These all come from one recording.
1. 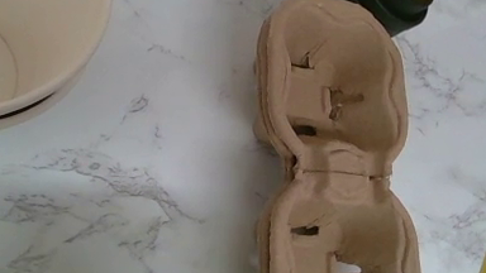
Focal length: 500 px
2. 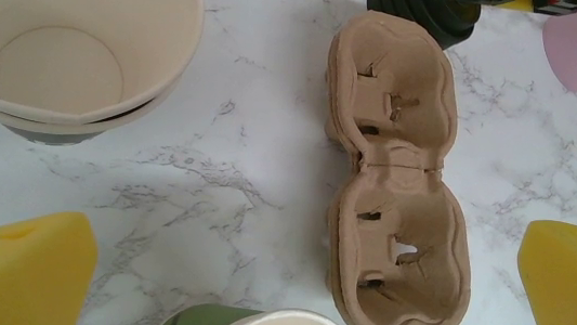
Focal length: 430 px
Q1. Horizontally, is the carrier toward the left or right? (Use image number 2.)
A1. right

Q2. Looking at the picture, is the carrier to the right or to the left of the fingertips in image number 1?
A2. right

